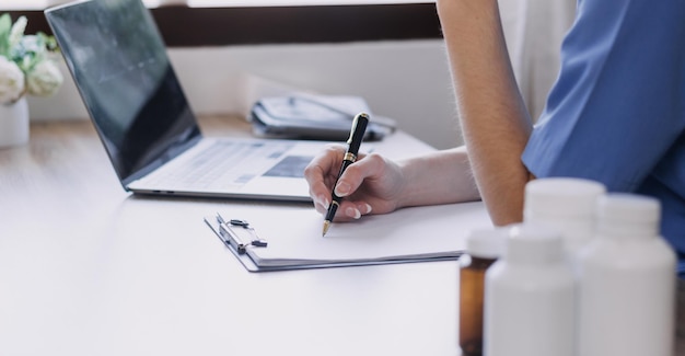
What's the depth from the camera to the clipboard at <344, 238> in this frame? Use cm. 173 cm.
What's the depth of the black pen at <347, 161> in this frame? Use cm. 183 cm.
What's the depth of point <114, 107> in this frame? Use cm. 204 cm.
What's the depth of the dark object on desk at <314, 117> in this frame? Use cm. 237 cm.
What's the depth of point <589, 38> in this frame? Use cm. 152 cm.
